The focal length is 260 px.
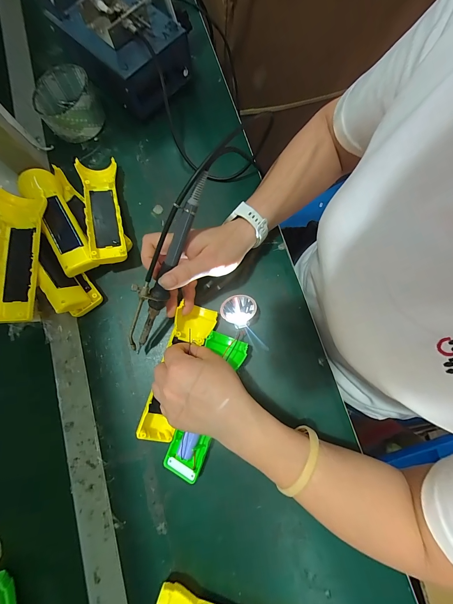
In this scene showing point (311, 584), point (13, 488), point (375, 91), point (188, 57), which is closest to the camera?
point (375, 91)

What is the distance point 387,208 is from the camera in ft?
0.70

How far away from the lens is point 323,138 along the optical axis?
320 mm

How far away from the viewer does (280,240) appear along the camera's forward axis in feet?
1.20

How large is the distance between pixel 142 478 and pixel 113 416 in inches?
3.15

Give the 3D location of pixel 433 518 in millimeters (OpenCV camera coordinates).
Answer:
(157, 164, 200)

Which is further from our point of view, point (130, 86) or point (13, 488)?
point (13, 488)

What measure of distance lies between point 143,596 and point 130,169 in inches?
21.02

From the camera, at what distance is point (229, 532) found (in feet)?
0.98

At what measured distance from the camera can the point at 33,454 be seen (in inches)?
25.59

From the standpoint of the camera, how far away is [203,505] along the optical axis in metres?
0.30

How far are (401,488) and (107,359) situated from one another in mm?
341

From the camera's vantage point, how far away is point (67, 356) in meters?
0.34

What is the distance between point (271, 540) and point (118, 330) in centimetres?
30.6

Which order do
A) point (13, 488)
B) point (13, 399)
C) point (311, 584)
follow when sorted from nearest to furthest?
point (311, 584), point (13, 488), point (13, 399)

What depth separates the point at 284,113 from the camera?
0.65m

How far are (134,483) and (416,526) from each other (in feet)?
0.93

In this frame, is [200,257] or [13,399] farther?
[13,399]

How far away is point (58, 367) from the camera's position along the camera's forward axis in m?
0.34

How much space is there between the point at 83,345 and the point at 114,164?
25.8 centimetres

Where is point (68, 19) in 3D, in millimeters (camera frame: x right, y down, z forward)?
(-218, -391, 366)

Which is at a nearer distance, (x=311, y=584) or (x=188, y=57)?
(x=311, y=584)

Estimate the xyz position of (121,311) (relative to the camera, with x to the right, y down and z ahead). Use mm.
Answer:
(-142, 12, 355)
